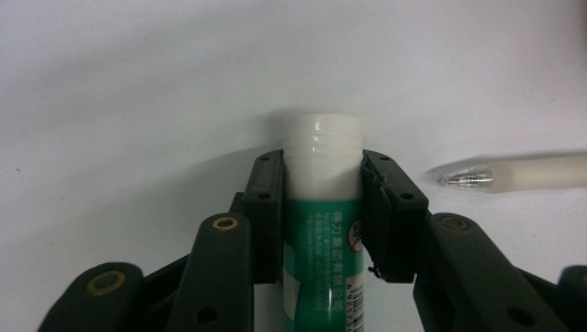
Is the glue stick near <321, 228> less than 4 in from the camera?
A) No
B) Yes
B)
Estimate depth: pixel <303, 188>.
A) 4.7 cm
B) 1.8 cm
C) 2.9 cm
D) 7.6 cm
D)
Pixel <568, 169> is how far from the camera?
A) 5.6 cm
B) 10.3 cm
B)
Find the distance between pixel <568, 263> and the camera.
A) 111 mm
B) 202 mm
A)
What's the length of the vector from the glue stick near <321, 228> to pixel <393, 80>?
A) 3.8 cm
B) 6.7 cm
B)
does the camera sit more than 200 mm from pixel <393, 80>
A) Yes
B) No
B)
